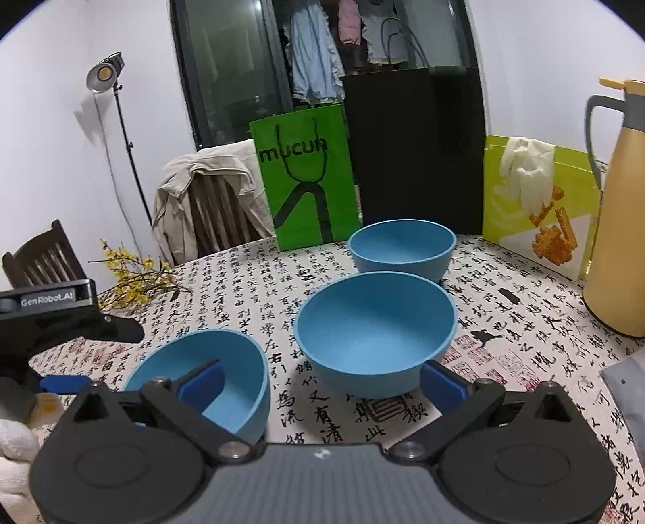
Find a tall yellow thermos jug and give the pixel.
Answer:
(617, 226)

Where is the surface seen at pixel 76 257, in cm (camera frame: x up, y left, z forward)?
(16.1, 116.4, 105.2)

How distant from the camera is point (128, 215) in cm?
153.4

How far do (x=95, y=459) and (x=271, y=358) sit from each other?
0.320 m

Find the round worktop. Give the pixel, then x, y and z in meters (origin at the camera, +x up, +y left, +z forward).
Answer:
(524, 323), at (-0.040, -0.255, 0.318)

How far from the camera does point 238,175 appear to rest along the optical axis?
1.157 metres

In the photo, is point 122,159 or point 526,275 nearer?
point 526,275

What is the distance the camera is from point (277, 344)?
1.234 ft

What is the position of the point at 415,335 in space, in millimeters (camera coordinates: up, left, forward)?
(-49, -102, 319)

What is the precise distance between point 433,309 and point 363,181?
351 millimetres

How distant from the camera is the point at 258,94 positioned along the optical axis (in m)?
1.713

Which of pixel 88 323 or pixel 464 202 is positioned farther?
pixel 464 202

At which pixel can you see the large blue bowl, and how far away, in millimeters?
(377, 331), 342 millimeters

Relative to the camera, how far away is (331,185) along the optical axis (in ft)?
1.837

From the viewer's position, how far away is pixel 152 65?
1.244 meters

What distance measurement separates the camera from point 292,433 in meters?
0.261

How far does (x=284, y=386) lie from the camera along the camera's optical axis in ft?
1.029

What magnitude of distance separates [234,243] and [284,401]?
1140 millimetres

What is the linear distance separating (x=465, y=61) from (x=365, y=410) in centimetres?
291.8

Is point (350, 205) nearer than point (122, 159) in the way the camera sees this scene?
Yes
